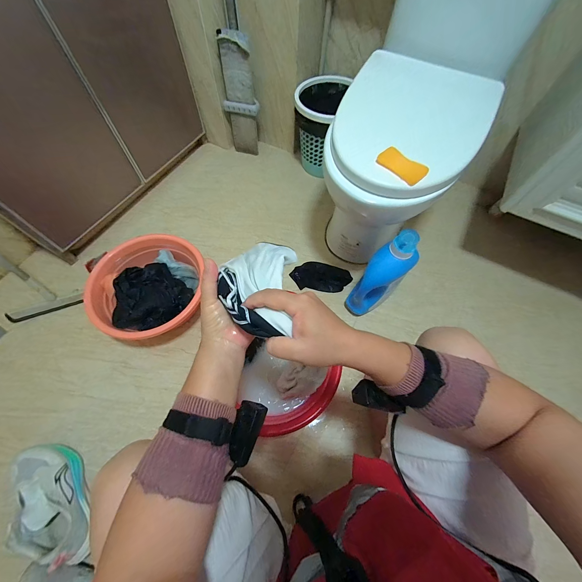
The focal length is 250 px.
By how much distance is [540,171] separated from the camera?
0.600 metres

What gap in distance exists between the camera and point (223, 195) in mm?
1052

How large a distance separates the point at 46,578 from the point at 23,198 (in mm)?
951

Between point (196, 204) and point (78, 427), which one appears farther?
point (196, 204)

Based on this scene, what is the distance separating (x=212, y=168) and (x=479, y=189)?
44.04 inches

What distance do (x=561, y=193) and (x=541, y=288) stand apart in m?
0.422

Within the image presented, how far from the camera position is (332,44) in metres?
0.930

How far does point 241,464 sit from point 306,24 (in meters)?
1.178

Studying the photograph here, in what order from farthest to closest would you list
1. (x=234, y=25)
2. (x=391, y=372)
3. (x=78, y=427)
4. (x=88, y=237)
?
1. (x=88, y=237)
2. (x=234, y=25)
3. (x=78, y=427)
4. (x=391, y=372)

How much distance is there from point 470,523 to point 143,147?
162.1 cm

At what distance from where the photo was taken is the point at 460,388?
0.270 metres

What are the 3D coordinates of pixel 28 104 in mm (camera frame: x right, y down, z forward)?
(-760, -541, 739)

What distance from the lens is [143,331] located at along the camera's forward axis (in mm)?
697

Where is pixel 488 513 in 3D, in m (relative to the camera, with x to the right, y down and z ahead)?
(0.246, 0.277, 0.317)

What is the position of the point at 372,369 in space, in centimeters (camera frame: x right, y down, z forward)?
(8.7, 8.5, 27.4)

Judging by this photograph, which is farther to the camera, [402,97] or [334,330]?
[402,97]

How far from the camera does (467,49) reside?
650mm

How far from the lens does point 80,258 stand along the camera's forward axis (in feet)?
2.984

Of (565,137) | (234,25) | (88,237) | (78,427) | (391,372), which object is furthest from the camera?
(88,237)

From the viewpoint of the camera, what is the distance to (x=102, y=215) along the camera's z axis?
37.78 inches

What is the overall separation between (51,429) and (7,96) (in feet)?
3.016

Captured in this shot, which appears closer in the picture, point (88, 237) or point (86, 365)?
point (86, 365)

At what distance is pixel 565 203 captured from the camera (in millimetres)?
621
